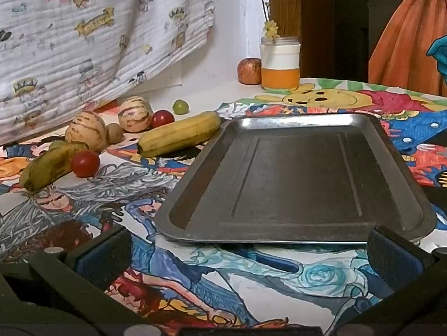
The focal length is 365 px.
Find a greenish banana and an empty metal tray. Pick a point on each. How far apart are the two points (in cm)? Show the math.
Greenish banana: at (51, 171), depth ≈ 33.4 cm
Empty metal tray: at (294, 180), depth ≈ 33.5 cm
Gap in the image plane ≈ 24.5 cm
Depth gap = 33.5 − 33.4 = 0.1 cm
Distance = √(gap in the image plane² + depth gap²) = √(24.5² + 0.1²) = 24.5 cm
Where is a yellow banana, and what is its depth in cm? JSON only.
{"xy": [180, 132], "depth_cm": 40.8}
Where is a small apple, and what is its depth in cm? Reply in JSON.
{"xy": [249, 70], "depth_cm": 76.9}
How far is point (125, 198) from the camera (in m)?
0.30
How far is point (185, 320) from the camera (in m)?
0.18
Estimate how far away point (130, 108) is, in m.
0.47
